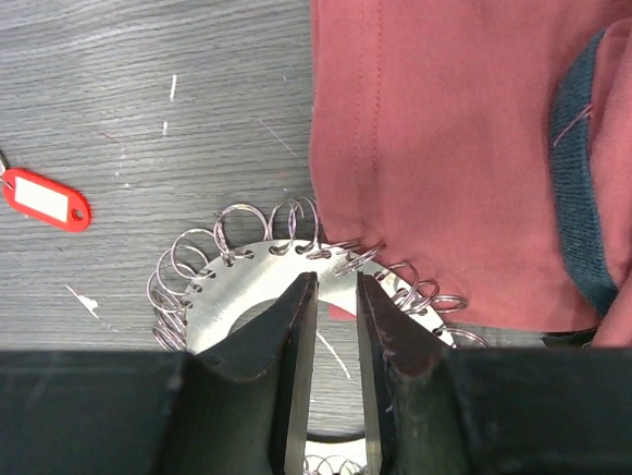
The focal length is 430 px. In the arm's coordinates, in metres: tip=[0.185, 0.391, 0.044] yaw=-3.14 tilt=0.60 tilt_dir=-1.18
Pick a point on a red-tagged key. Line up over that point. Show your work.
Red-tagged key: pixel (33, 194)
Where the gripper would land: (349, 262)
Gap right in the picture ~ -0.159 m
Gap up in the picture ~ 0.016 m
Picture right, in the arm's axes = (cos(yaw), sin(yaw)) = (cos(-3.14), sin(-3.14)) = (-1.000, -0.002)
Picture up, in the arm's axes = (-sin(yaw), cos(yaw)) = (0.002, -1.000)
Move = gap right * picture right + gap up * picture up = -0.159 * (-1.000, -0.002) + 0.016 * (0.002, -1.000) = (0.159, -0.016) m
New position = tip + move = (0.185, 0.391) + (0.159, -0.016) = (0.344, 0.375) m
Length of the move = sqrt(0.159**2 + (-0.016)**2) = 0.160 m
Lined up already (within 0.02 m)? 0.160 >= 0.02, so no
